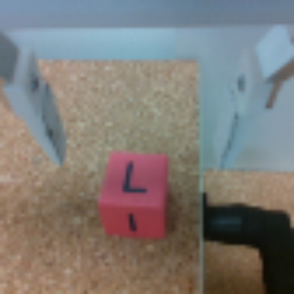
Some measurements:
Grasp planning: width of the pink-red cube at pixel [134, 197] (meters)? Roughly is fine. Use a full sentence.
In reality, the pink-red cube at pixel [134, 197] is 0.03 m wide.
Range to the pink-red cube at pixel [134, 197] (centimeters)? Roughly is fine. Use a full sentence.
The range from the camera to the pink-red cube at pixel [134, 197] is 19 cm.
